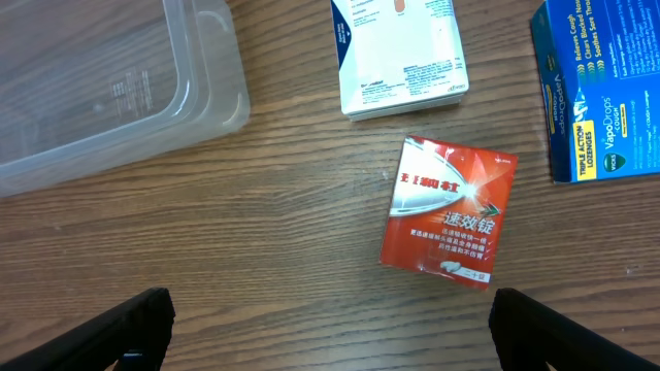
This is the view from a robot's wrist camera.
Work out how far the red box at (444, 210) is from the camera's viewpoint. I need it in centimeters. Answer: about 21.1 cm
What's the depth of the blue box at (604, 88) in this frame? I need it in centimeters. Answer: about 18.8 cm
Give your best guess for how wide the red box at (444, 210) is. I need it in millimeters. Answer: about 67 mm
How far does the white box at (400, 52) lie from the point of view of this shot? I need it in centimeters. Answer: about 21.1 cm
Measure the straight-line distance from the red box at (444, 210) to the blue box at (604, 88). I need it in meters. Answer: about 0.112 m
